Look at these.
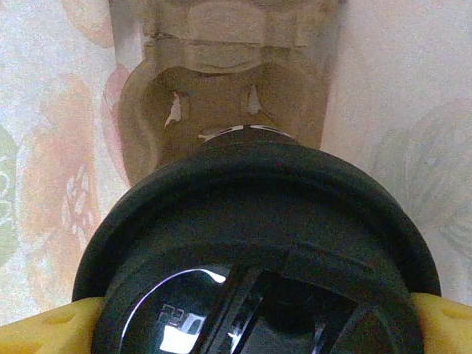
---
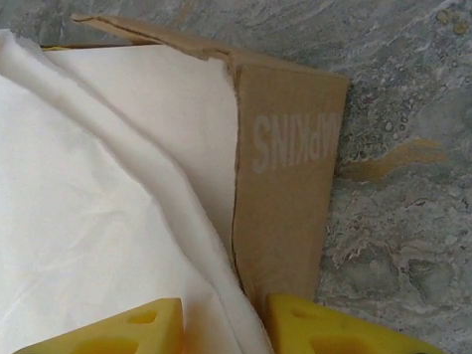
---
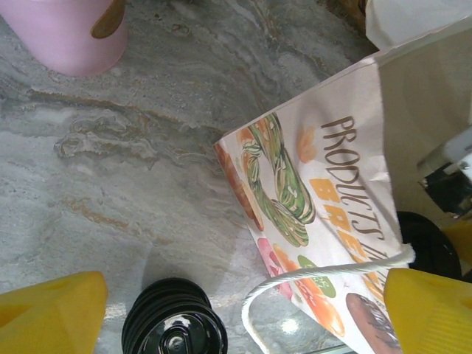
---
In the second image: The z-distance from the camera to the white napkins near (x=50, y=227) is 0.144 m.
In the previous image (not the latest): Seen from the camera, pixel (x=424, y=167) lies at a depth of 0.113 m.
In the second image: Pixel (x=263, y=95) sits 0.083 m from the camera.
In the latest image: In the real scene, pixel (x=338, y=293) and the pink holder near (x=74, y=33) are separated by 0.288 m, point to point.
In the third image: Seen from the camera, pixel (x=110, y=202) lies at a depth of 0.320 m.
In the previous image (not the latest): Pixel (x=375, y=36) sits 0.115 m from the camera.
